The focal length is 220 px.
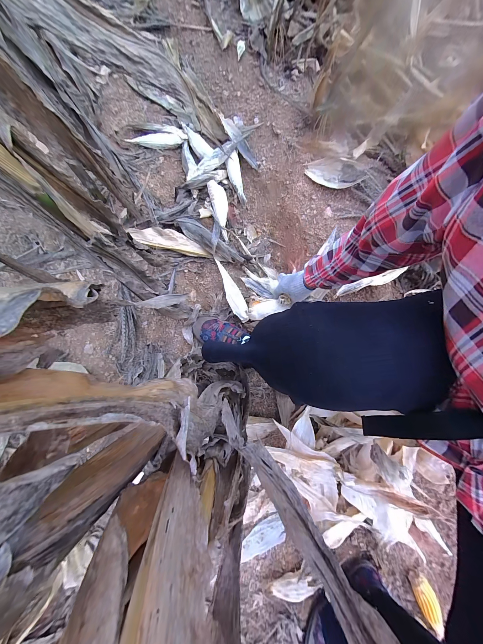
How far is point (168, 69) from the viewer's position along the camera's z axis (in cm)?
25.1

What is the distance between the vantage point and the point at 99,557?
0.305ft

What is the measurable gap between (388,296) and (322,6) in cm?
88.9

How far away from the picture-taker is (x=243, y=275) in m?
0.715

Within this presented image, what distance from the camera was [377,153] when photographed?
739 millimetres

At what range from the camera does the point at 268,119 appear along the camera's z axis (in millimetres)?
756

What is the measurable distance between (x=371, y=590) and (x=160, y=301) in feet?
2.675

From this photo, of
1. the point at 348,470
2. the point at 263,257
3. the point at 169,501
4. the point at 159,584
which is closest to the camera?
the point at 159,584

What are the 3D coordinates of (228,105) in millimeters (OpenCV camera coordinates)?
(-47, -780, 791)

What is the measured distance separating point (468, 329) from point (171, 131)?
961 mm

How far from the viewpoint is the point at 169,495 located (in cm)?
12.4

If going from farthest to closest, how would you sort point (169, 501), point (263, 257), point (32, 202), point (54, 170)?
point (263, 257)
point (54, 170)
point (32, 202)
point (169, 501)

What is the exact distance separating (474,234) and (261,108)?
891mm

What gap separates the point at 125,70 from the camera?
23.7cm

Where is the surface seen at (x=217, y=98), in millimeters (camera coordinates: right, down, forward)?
(-89, -818, 804)

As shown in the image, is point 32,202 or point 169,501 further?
point 32,202

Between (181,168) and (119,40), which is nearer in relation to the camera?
(119,40)

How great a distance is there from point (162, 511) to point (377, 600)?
726 mm

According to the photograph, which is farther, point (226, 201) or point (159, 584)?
point (226, 201)

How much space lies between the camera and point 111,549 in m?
0.092

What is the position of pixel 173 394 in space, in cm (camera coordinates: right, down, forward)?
(-4.7, 5.0, 15.4)

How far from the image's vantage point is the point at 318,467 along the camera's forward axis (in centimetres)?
56.2

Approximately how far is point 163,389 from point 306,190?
811 mm
